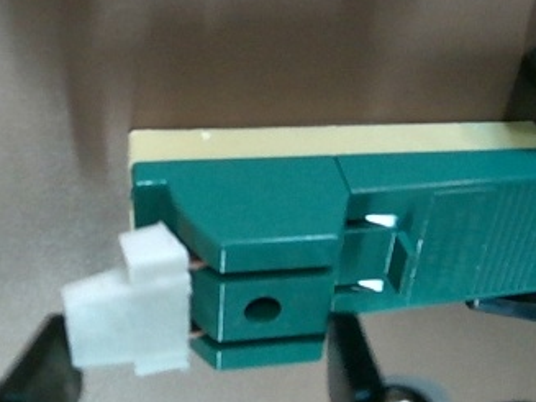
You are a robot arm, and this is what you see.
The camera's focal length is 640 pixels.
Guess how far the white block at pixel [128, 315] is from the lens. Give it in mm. About 138 mm
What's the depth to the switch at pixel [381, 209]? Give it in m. About 0.153 m
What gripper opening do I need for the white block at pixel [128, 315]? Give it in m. About 0.027 m
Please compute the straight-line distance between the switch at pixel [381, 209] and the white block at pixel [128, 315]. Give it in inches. About 2.5 in
